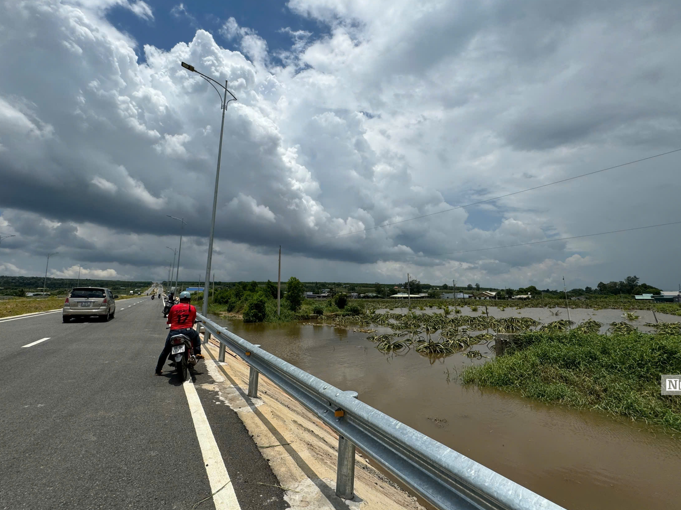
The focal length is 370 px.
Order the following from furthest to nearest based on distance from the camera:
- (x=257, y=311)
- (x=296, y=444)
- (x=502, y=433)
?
1. (x=257, y=311)
2. (x=502, y=433)
3. (x=296, y=444)

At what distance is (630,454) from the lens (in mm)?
7574

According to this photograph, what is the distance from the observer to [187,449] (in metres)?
4.13

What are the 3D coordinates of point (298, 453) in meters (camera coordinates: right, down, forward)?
(-0.45, 2.21, 4.19)

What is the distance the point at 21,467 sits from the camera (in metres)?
3.67

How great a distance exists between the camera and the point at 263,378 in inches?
376

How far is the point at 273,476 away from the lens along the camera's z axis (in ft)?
11.8

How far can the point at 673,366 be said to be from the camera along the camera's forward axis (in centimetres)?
1115

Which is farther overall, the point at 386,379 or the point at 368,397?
the point at 386,379

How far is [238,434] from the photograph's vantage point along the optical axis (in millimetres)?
4625

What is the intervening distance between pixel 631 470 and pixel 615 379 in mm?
5210

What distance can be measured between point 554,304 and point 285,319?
56.5 metres

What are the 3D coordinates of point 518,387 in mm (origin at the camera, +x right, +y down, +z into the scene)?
(5922, 4425, 12219)

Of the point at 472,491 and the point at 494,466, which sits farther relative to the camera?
the point at 494,466

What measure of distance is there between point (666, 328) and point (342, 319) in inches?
1057

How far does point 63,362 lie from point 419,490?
8993 millimetres

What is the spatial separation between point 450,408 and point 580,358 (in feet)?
19.1

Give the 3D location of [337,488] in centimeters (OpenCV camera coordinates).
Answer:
(-2, 200, 323)

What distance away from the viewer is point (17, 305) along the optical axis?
1089 inches

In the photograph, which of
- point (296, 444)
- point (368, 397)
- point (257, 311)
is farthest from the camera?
point (257, 311)

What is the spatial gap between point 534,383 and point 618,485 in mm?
5759

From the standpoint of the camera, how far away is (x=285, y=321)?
130 feet

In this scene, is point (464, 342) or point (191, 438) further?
point (464, 342)
